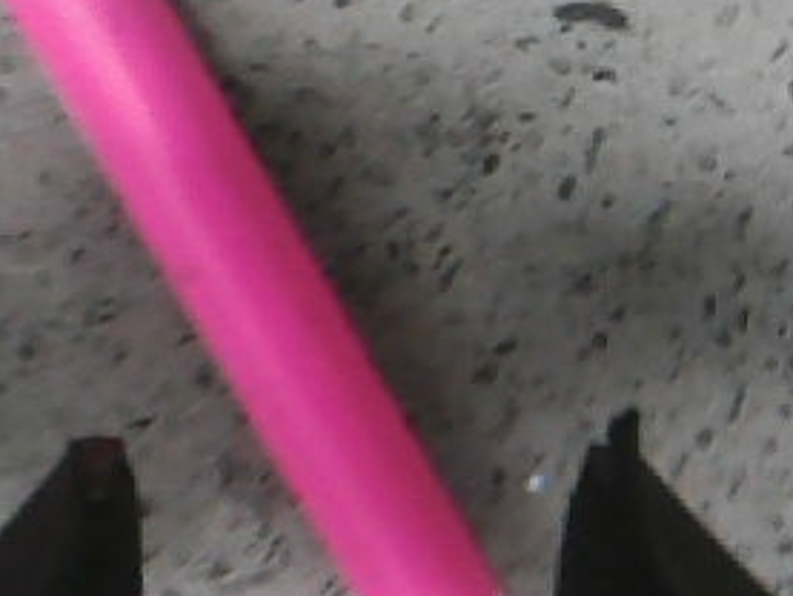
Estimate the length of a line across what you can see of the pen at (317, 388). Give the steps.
True size ≈ 1.5 cm
Endpoints: (254, 426), (370, 358)
Size in pixels = sqrt((370 - 254)^2 + (426 - 358)^2) = 134 px
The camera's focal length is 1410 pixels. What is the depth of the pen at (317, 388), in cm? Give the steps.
Depth = focal length * true size / size in pixels = 1410 * 1.5 / 134 = 15.8 cm
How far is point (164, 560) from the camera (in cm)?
17.1
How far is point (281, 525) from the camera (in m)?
0.17
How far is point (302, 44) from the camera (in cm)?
17.1
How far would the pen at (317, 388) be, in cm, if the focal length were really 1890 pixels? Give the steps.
Depth = focal length * true size / size in pixels = 1890 * 1.5 / 134 = 21.2 cm
